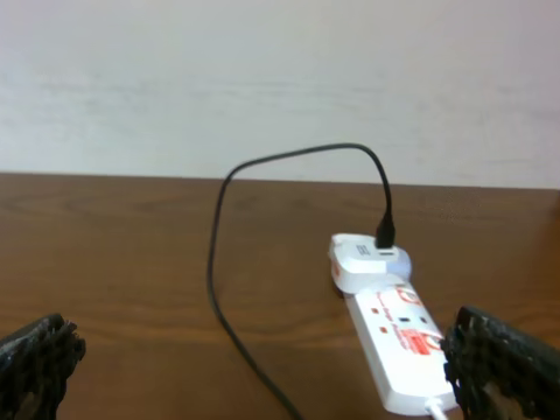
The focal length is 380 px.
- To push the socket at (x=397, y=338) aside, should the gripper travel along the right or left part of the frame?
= right
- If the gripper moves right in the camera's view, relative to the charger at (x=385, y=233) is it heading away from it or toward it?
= toward it
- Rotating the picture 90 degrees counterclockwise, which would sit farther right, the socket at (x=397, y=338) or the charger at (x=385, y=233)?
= the socket
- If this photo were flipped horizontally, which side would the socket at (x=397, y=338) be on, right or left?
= left
